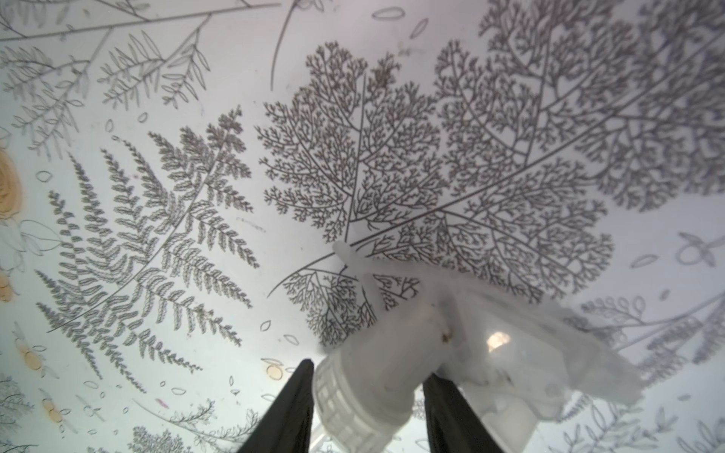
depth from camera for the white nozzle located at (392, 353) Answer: Roughly 7.6 cm from the viewpoint.
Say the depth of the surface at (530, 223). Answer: It's about 7.7 cm away.
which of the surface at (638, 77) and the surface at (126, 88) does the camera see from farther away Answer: The surface at (126, 88), I'd say.
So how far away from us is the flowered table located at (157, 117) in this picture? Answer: I'd estimate 9.3 cm.
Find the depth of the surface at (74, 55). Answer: The surface at (74, 55) sits about 9.3 cm away.
